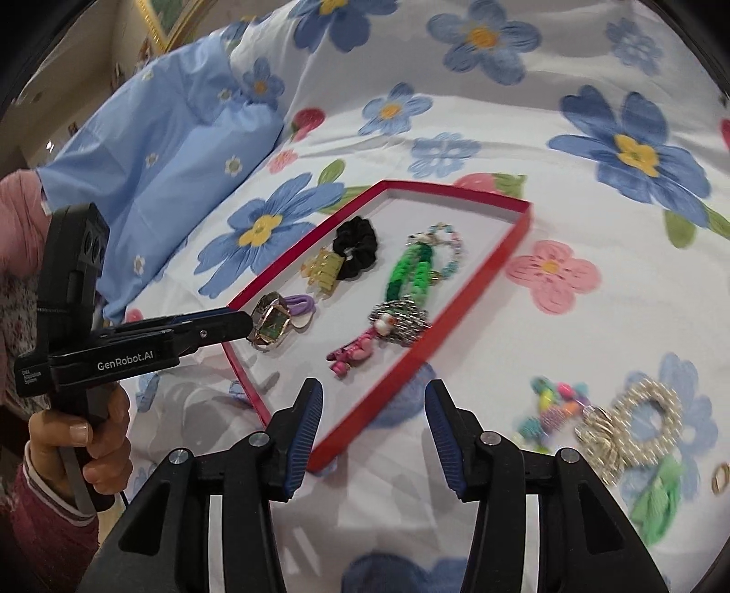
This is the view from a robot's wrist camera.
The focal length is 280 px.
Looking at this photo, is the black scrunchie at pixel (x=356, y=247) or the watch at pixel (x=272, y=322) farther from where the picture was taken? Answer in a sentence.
In this photo, of the black scrunchie at pixel (x=356, y=247) and the watch at pixel (x=272, y=322), the more distant one is the black scrunchie.

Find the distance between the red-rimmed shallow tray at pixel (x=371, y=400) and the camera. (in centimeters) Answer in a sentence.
Looking through the camera, the red-rimmed shallow tray at pixel (x=371, y=400) is about 16.2 cm away.

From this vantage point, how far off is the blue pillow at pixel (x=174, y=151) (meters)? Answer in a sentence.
In this image, the depth of the blue pillow at pixel (x=174, y=151) is roughly 0.535 m.

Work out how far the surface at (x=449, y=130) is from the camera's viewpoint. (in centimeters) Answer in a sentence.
The surface at (x=449, y=130) lies at roughly 36.2 cm from the camera.

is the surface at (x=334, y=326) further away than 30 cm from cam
no

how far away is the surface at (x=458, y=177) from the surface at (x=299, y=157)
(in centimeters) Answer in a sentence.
Measured point to point, the surface at (x=299, y=157) and the surface at (x=458, y=177) are 36.1 cm apart.

